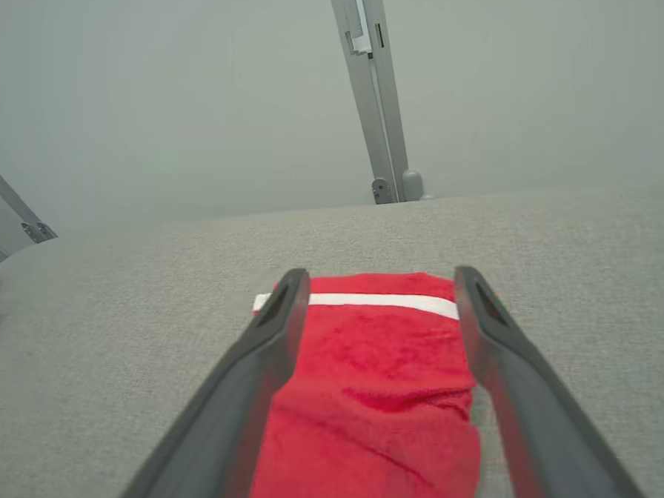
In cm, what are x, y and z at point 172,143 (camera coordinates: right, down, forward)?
(-34.1, -22.7, 81.0)

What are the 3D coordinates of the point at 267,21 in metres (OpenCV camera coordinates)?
(-0.106, -0.373, 0.602)

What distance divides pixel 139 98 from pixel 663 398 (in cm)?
89.6

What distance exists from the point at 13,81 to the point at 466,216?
97.7 centimetres

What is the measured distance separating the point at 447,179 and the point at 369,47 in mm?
287

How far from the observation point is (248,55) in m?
0.646

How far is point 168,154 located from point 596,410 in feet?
2.860

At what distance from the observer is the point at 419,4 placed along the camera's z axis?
0.538 m

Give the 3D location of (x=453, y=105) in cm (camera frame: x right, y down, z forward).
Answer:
(21.3, -25.3, 62.1)

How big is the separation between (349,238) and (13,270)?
0.509 metres

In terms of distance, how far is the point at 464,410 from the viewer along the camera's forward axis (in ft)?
0.562

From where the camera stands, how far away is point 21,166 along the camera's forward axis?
967 mm

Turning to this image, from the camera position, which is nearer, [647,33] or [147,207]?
[647,33]

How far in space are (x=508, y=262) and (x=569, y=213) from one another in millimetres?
95

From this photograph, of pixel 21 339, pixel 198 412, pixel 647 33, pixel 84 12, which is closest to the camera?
pixel 198 412

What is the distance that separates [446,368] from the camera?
18.6 centimetres

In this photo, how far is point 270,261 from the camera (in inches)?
14.83

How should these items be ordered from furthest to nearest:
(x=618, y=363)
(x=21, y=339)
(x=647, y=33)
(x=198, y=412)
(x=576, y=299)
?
(x=647, y=33) > (x=21, y=339) > (x=576, y=299) > (x=618, y=363) > (x=198, y=412)

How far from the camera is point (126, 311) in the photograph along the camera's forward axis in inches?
14.77

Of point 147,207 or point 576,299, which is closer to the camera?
point 576,299

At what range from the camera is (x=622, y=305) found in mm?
231

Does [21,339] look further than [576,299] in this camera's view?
Yes

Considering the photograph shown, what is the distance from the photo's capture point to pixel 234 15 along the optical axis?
607mm
